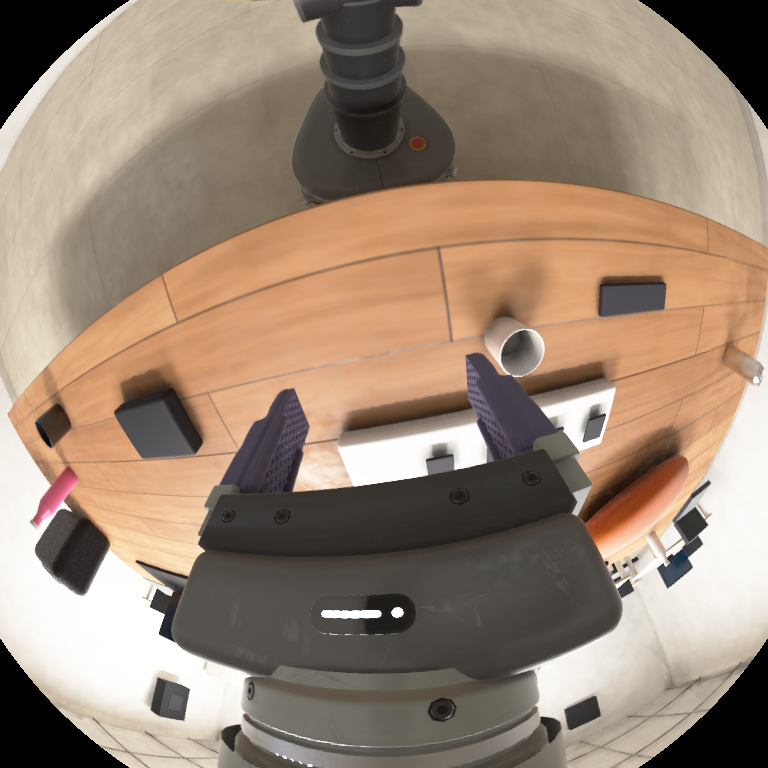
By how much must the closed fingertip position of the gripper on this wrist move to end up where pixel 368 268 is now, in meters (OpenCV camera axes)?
(-0.017, -0.138, 0.147)

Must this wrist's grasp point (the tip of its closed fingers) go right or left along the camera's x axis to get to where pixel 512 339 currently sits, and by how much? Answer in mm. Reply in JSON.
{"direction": "right", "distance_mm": 169}

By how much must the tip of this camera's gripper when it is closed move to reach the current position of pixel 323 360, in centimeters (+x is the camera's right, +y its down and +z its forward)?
(-7.8, -3.6, 20.1)

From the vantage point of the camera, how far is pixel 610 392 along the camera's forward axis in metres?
0.346

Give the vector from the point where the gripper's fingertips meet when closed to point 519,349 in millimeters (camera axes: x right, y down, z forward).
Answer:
(180, -51, 182)

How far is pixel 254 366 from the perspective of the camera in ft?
1.167

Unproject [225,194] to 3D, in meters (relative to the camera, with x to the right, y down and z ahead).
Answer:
(-0.636, -0.761, 0.804)

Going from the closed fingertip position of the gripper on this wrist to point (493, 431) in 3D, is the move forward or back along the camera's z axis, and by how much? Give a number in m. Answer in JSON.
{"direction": "back", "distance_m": 0.043}

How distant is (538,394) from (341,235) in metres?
0.352

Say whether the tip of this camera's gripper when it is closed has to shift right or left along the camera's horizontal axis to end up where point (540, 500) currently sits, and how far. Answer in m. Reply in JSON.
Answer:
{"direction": "right", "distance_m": 0.035}

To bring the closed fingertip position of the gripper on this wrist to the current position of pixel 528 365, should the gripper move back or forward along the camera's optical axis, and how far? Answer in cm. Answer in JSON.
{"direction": "forward", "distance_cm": 15.4}

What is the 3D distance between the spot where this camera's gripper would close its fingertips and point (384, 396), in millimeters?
228

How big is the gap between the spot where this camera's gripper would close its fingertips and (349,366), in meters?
0.212

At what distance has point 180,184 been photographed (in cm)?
74.6

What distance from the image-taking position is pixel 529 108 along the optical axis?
622 millimetres

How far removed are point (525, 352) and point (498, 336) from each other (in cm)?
5.7

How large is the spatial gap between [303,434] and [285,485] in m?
0.039

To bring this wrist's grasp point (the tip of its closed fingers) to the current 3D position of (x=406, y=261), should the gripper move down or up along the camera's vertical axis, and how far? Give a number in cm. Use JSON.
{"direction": "up", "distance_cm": 14.6}

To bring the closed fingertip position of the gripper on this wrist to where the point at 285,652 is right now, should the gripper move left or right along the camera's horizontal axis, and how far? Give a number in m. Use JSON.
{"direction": "left", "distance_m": 0.016}

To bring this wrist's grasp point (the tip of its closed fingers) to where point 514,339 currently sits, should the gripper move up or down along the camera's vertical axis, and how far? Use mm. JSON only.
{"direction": "up", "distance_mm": 63}
